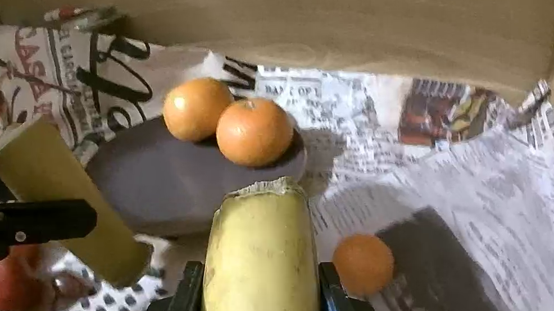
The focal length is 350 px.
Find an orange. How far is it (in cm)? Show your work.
Position in the image: (197, 109)
Edges: (178, 138), (211, 78)
Size in the image = sqrt((211 - 178)^2 + (138 - 78)^2) = 68 px
True size: about 6.3 cm
Depth = focal length * true size / size in the image = 350 * 6.3 / 68 = 32.4 cm
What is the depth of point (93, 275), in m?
0.234
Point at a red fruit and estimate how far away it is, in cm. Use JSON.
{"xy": [14, 283], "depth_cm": 19.3}
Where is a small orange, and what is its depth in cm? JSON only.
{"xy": [363, 264], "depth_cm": 18.5}
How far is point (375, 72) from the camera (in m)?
0.343
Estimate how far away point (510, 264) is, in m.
0.192
